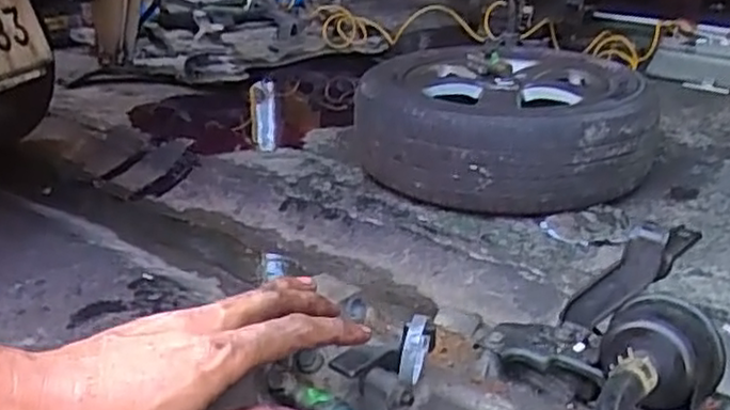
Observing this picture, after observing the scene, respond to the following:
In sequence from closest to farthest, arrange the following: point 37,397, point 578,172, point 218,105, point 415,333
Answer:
1. point 37,397
2. point 415,333
3. point 578,172
4. point 218,105

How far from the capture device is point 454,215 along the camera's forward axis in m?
1.552

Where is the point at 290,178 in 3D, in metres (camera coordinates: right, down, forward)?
(-0.173, -0.061, 1.736)

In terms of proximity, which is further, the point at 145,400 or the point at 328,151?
the point at 328,151

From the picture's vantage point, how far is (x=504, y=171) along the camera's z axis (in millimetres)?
1461

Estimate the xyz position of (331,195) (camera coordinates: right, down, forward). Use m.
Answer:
(-0.075, -0.020, 1.663)

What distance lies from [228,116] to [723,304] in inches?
65.77

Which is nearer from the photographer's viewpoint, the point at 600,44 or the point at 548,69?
the point at 548,69

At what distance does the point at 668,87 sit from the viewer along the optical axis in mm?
2385

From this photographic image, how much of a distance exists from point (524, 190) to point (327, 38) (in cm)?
152.7

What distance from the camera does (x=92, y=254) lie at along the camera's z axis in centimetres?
148.5

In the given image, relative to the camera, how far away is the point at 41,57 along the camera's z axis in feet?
4.295

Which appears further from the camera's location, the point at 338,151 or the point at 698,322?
the point at 338,151

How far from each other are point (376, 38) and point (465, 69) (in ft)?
3.418

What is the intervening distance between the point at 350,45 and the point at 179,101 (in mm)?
728

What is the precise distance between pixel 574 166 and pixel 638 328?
3.578 ft

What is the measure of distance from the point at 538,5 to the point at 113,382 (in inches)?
93.06

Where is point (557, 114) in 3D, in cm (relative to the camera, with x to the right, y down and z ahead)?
(39.4, -18.4, 151.9)

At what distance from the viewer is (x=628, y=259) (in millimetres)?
454

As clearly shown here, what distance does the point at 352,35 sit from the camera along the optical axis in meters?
2.798

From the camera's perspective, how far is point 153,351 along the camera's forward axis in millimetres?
348

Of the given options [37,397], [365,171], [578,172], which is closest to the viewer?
[37,397]

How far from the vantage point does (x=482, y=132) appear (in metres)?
1.444
